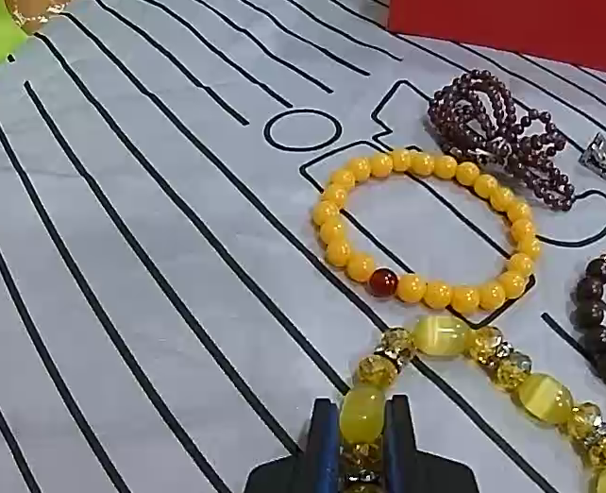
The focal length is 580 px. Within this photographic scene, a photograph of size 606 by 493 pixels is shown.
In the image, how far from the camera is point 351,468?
11.9cm

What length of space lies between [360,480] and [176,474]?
0.04 metres

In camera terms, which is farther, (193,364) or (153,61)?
(153,61)

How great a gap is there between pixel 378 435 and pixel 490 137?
4.21 inches

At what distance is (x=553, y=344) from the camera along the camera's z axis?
0.14 metres

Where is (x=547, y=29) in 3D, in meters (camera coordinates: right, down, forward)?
(0.107, -0.099, 0.232)

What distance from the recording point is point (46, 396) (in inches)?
5.23

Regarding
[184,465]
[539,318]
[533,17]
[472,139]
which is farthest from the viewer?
[533,17]

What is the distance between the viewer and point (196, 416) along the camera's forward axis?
0.430 feet

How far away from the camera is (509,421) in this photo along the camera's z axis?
129 millimetres

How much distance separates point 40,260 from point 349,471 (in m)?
0.11

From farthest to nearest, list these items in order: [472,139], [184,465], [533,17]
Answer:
[533,17], [472,139], [184,465]

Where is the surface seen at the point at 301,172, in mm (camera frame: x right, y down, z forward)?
(-1, -24, 185)

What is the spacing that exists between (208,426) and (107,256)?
0.06m

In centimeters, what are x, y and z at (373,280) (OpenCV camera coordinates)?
(1.8, 0.9, 15.2)

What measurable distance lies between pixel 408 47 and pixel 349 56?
27 millimetres

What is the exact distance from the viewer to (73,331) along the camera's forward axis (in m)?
0.14

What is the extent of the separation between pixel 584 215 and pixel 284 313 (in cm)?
10.4

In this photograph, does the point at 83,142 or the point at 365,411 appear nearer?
the point at 365,411

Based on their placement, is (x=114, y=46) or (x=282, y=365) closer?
(x=282, y=365)

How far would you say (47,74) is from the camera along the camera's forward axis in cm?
22.8

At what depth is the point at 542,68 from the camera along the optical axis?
23.6 centimetres

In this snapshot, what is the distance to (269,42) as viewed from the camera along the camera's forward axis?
243 millimetres
